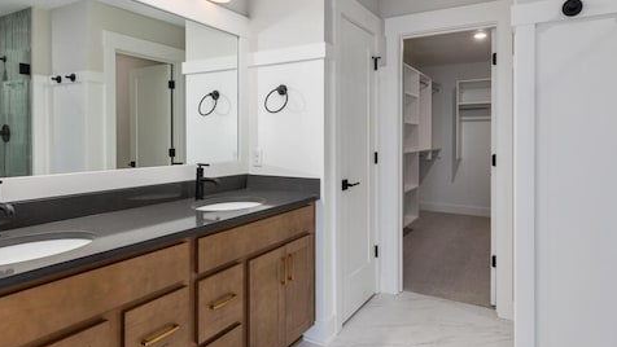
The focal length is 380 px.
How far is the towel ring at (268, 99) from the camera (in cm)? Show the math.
Edges: (277, 86), (276, 113)
True size ≈ 17.9 cm
Apparent size = √((277 - 276)² + (113 - 86)²) = 27 px
Depth = focal length · true size / apparent size = 380 · 17.9 / 27 = 251.9 cm
